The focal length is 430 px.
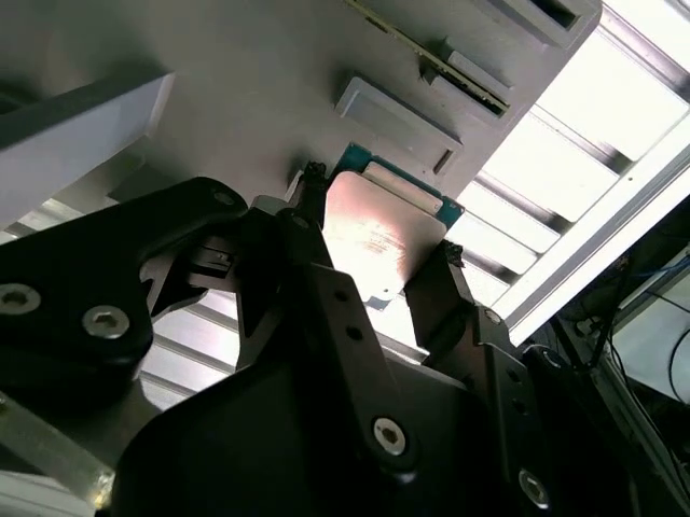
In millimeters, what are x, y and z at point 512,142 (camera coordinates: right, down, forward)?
(81, -54, 203)

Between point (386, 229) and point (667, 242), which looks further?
point (667, 242)

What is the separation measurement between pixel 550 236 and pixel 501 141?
6.7 cm

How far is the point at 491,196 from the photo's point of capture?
0.218m

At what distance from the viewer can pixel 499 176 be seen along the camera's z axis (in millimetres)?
213

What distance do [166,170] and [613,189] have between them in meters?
0.224

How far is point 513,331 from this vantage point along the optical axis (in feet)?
0.869

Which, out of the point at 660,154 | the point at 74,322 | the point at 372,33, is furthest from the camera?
the point at 660,154

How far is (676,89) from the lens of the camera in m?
0.189

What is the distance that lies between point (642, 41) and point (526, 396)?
173 mm

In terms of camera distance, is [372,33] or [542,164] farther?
[542,164]

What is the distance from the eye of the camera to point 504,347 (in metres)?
0.107

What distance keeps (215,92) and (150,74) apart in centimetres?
2.7

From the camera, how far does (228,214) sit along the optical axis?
4.01 inches

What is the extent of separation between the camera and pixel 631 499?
0.076m

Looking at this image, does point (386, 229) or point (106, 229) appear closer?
point (106, 229)

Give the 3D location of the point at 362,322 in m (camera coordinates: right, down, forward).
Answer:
(0.004, 0.013, 0.082)

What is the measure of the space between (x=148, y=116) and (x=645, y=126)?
0.227 m

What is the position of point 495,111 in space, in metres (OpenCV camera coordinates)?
(0.060, -0.057, 0.168)

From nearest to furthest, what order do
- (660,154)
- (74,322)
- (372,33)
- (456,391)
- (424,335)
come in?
(74,322) < (456,391) < (424,335) < (372,33) < (660,154)

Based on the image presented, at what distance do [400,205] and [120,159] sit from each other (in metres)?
0.150

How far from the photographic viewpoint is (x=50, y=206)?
0.231 meters

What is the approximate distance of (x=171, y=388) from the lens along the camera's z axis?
1.016ft
